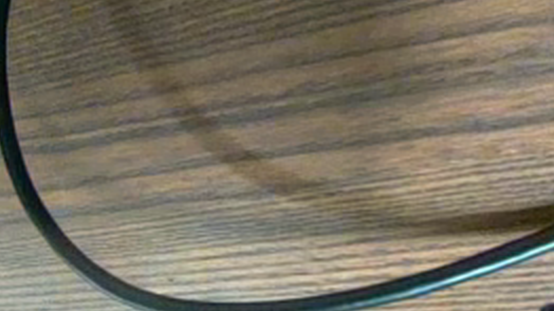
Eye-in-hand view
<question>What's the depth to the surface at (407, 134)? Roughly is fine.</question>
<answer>16 cm</answer>
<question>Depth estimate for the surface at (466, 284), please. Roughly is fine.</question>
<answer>16 cm</answer>
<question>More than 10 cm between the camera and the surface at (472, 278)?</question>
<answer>Yes</answer>
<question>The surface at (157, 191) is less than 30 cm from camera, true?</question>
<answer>Yes</answer>
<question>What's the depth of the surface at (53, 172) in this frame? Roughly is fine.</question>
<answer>20 cm</answer>
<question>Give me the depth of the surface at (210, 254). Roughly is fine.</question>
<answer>19 cm</answer>
